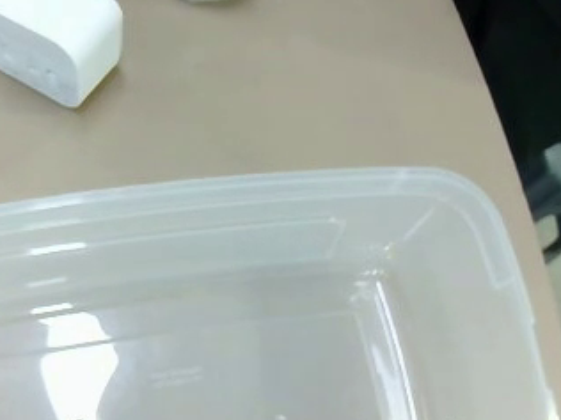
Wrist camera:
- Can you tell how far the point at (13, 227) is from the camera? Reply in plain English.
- Depth: 10.4 inches.
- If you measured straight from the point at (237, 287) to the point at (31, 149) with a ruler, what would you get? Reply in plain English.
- Close to 6.1 inches.
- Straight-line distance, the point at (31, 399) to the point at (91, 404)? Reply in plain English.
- 1.3 inches or so.
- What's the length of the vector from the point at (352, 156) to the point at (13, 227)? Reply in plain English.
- Straight line: 9.4 inches.
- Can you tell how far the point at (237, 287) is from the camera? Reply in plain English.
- Approximately 14.8 inches.
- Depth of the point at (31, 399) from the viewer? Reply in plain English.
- Looks like 12.8 inches.
